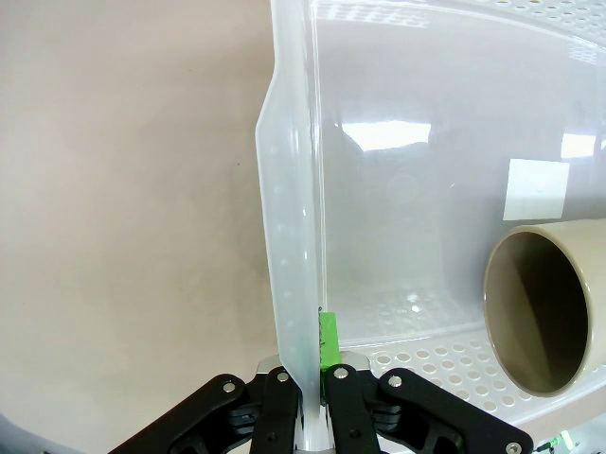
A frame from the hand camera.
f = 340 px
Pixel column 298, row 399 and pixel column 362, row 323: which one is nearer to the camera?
Pixel column 298, row 399.
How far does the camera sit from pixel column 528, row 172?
~6.5 inches.
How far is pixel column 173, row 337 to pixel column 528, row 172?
~9.6 inches.
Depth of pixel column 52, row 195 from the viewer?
~6.8 inches.
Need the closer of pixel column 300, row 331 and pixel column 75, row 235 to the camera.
Pixel column 300, row 331.
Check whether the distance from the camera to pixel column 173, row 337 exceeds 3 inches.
Yes.
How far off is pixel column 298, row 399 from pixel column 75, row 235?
~6.9 inches.
